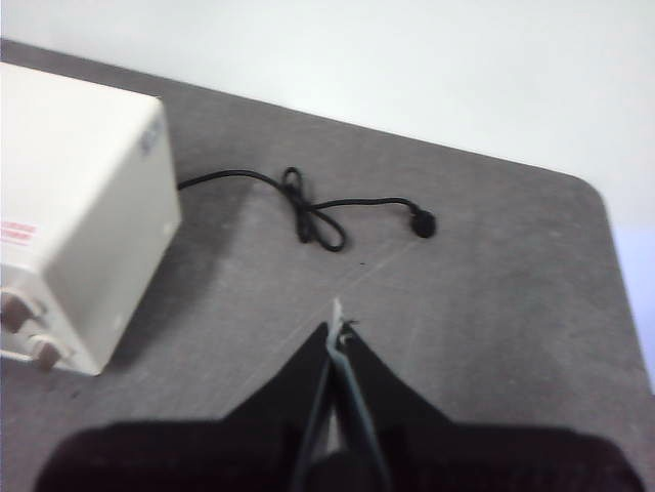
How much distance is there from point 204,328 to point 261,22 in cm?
43.8

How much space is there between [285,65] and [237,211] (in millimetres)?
253

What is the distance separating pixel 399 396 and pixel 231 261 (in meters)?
0.499

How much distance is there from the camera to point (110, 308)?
411 millimetres

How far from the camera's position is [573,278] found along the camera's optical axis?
63.5 centimetres

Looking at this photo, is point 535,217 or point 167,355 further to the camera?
point 535,217

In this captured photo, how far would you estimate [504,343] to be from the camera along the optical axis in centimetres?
55.6

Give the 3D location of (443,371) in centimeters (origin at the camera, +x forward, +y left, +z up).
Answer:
(52.1, -12.2, -14.3)

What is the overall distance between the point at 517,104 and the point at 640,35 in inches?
6.50

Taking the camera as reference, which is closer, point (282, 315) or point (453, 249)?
point (282, 315)

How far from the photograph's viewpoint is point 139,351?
0.482 meters

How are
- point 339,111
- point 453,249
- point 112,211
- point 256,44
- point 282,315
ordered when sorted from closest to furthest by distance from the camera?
point 112,211
point 282,315
point 453,249
point 256,44
point 339,111

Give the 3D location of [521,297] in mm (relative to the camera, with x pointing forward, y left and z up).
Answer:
(601, -241, -69)

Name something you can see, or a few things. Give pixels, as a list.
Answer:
- cord (316, 217)

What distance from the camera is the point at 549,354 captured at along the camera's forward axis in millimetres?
556

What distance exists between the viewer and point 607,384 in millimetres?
543

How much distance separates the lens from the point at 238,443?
0.054 metres

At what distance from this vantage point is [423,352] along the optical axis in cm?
53.2
